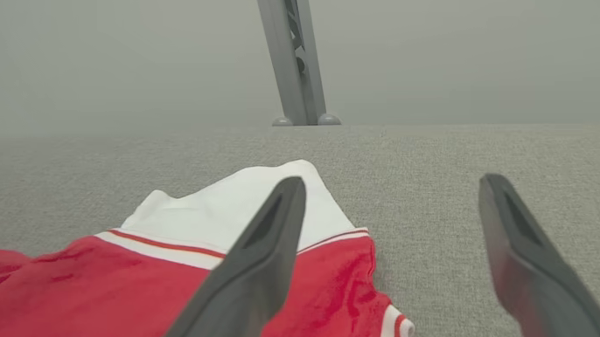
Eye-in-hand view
1. How far is point (144, 22) beyond point (498, 71) as seen from the camera (centimeters)?
11.5
2. How far is point (264, 33) beyond point (550, 327) as seen from the camera (centimeters)?
60.7
3. How far is point (561, 77) beyond point (165, 179) as seen from the camera (centimeters)?
21.1
4. Roughly how far is point (264, 33) from point (165, 179) in the actual scene (centimeters)?
37.9
5. depth from camera for point (162, 101)
Report lengths in centimeters.
80.1
